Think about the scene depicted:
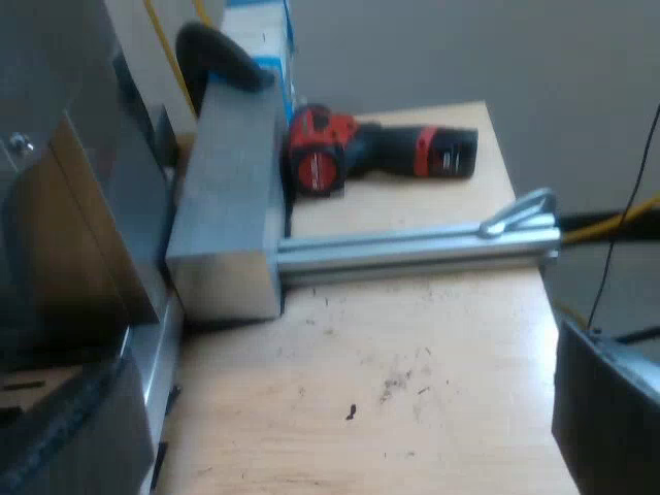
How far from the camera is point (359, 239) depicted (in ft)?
1.809

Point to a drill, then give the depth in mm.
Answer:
(376, 150), 643 mm

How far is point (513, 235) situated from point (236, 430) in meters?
0.275

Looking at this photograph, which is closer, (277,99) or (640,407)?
(640,407)

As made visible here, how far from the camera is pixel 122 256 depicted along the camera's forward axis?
432 millimetres

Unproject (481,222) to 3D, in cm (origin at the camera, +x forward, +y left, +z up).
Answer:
(54.8, -12.3, 3.2)

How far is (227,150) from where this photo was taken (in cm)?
58.4

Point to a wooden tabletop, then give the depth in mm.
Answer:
(413,350), 492 mm

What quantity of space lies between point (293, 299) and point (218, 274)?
78mm

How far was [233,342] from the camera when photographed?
0.518 meters

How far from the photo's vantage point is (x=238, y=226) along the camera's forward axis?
0.503 metres

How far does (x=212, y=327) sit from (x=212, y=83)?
0.957 ft

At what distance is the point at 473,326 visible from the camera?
0.503m

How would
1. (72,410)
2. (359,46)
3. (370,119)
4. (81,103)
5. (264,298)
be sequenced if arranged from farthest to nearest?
(359,46), (370,119), (264,298), (81,103), (72,410)

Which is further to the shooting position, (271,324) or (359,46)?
(359,46)

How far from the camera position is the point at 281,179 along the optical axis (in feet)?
1.992

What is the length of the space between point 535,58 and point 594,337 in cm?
122.2

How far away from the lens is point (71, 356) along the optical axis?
45.3cm

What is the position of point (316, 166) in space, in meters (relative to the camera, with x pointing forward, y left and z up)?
(0.622, 0.023, 0.091)
